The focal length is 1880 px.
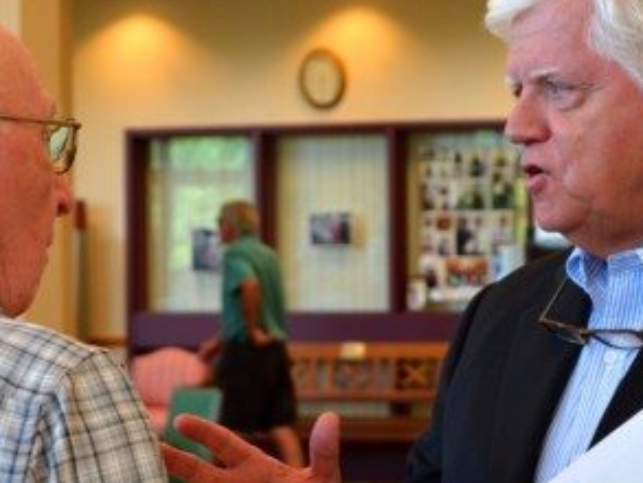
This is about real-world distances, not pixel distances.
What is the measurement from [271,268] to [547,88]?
8762 millimetres

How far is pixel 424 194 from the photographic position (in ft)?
43.7

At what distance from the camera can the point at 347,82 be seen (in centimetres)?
1311

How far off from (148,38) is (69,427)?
1215cm

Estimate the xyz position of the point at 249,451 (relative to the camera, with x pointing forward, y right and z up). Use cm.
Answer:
(236, -9, -26)

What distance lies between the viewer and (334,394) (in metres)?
12.8

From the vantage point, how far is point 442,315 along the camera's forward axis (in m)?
12.9

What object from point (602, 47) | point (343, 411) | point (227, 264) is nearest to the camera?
point (602, 47)

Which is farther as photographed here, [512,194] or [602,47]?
[512,194]

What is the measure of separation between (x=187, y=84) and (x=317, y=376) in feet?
7.75

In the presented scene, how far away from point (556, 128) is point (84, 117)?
11.7 metres

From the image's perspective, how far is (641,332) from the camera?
7.41 feet

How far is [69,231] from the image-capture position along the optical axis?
27.9ft

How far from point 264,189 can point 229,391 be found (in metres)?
2.81

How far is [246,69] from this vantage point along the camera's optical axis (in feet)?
43.9

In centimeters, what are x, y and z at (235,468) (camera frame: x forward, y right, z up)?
(236, -11, -28)

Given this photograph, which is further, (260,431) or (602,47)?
(260,431)

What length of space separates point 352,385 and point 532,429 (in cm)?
1063

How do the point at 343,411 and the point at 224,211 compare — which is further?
the point at 343,411

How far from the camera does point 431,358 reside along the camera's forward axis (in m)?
12.7

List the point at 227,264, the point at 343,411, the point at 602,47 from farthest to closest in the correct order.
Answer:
the point at 343,411, the point at 227,264, the point at 602,47

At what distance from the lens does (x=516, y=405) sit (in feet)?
7.76

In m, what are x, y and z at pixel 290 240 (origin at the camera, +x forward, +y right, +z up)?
(13.64, -0.22, 0.01)
